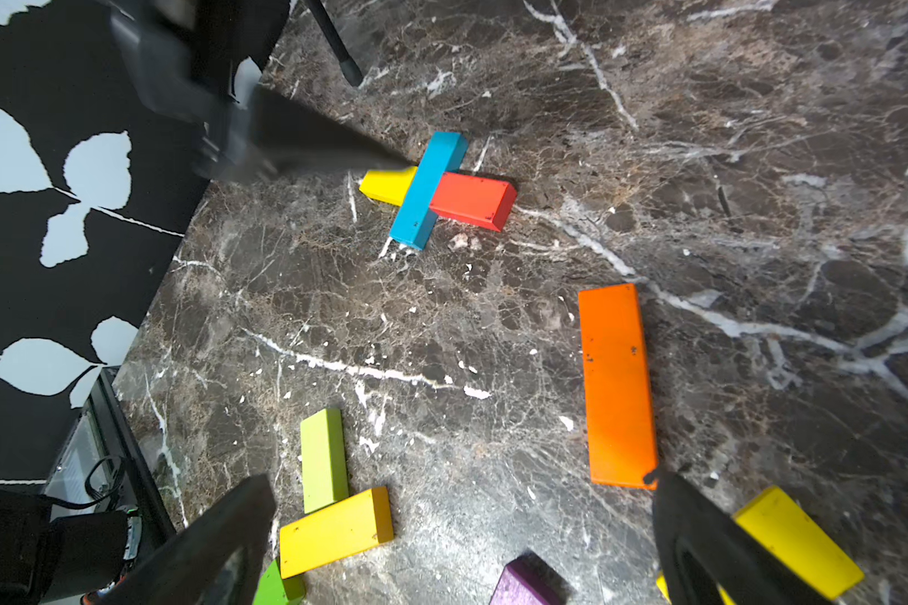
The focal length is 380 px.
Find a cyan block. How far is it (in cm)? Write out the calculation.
Pixel: (446, 149)
Endpoints: (405, 244), (453, 132)
Apparent span = √((453 − 405)² + (244 − 132)²) = 122 px
Physical span ≈ 9.1 cm
Distance = focal length × physical span / apparent span = 380 × 9.1 / 122 = 28.3 cm
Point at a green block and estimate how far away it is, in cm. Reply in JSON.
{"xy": [320, 429], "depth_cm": 27.8}
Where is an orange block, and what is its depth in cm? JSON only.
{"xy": [622, 435], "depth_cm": 17.5}
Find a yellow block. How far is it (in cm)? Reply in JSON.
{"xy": [345, 529], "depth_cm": 24.0}
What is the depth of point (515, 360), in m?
0.229
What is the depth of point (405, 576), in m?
0.225
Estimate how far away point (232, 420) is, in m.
0.364
